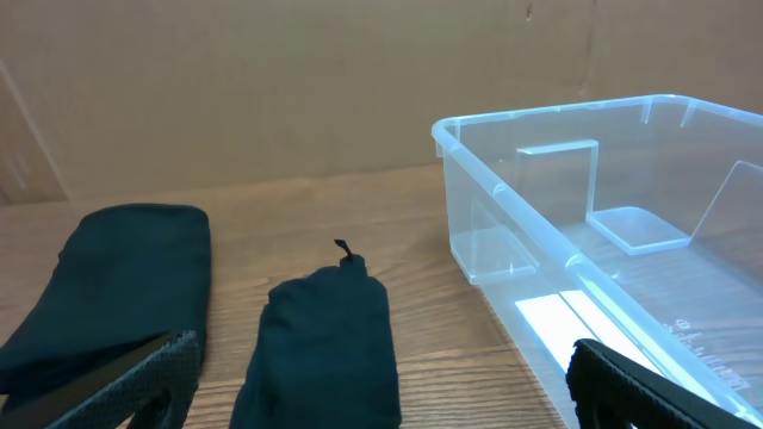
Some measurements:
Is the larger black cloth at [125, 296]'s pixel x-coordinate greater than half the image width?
no

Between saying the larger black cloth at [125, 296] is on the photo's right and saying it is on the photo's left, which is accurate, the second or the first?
the second

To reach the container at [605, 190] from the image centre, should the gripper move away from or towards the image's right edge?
towards

